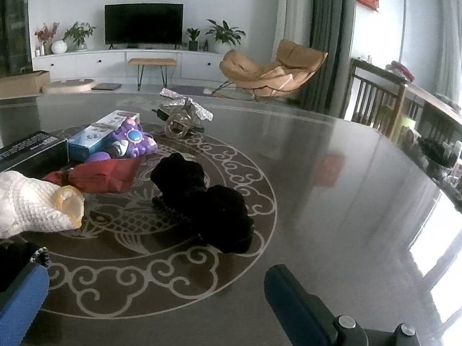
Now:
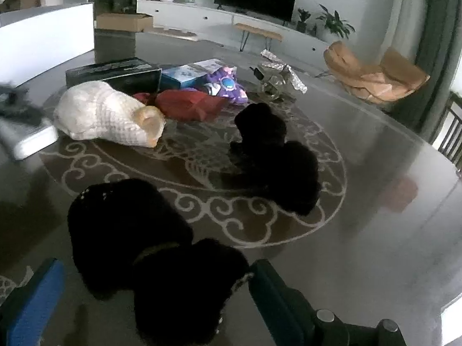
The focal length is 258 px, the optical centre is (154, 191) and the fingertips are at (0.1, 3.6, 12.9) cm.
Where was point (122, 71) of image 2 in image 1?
[30, 151]
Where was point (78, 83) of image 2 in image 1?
out of view
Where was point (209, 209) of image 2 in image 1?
[152, 276]
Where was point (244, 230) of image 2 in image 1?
[191, 284]
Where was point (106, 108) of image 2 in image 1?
[24, 201]
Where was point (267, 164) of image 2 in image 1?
[193, 214]
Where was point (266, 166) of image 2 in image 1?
[192, 217]
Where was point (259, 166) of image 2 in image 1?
[188, 217]
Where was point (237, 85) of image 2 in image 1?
[144, 134]
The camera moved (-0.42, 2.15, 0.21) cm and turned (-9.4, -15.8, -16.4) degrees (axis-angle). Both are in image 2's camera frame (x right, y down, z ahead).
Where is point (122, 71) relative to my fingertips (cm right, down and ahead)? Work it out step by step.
Match in image 1: (30, 151)
Lens distortion: too large to triangulate
Depth ≈ 25.8 cm
Right of the camera ≈ -3.5 cm
Down from the camera ≈ -13.1 cm
Offset = (right, down, depth) − fingertips = (-3.5, -13.1, 25.8) − (0.1, 3.6, 12.9) = (-3.6, -16.7, 12.9) cm
Between the fingers? no
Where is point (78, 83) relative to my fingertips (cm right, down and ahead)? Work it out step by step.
Match in image 1: out of view, so can't triangulate
Depth ≈ 25.6 cm
Right of the camera ≈ -8.3 cm
Down from the camera ≈ -11.8 cm
Offset = (right, down, depth) − fingertips = (-8.3, -11.8, 25.6) − (0.1, 3.6, 12.9) = (-8.4, -15.4, 12.7) cm
Between the fingers? no
